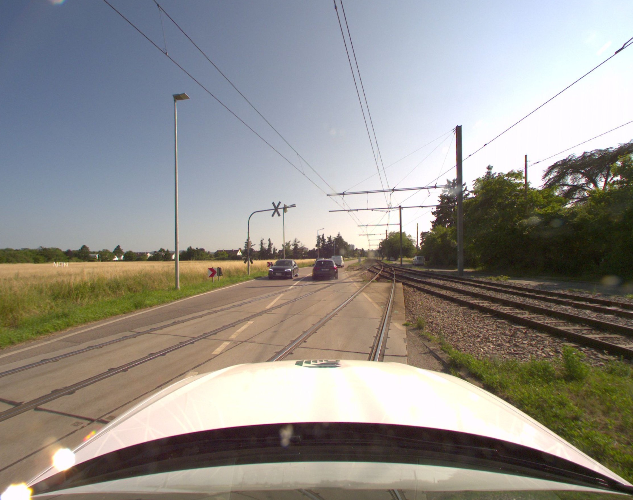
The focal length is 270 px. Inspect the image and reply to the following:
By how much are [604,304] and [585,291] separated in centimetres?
306

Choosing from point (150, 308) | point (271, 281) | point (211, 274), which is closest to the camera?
point (150, 308)

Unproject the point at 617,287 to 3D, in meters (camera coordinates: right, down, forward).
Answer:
(15.57, 1.96, 14.37)

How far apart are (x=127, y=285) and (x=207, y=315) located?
5.27 metres

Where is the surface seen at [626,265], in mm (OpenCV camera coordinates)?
(19058, 943, 17130)

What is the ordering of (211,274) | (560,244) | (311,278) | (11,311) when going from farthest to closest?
1. (560,244)
2. (311,278)
3. (211,274)
4. (11,311)

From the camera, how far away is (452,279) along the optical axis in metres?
18.3

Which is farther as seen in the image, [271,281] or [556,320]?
[271,281]

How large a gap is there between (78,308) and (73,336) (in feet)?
8.48

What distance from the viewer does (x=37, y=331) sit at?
5518 mm

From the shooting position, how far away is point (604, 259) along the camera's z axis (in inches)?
762

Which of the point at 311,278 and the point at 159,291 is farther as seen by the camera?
the point at 311,278

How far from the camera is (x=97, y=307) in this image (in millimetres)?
7789

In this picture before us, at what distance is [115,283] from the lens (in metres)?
9.83

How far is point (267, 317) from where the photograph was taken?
23.2ft

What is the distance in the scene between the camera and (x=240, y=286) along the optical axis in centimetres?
1510

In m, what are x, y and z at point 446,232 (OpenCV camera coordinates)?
(21.16, -2.82, 45.05)

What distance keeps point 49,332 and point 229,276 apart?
48.2ft

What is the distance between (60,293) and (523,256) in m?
31.6

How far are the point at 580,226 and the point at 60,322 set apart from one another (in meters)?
32.4

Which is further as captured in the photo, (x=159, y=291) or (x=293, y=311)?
(x=159, y=291)

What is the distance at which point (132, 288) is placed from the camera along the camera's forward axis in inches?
412

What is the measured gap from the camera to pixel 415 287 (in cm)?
1500
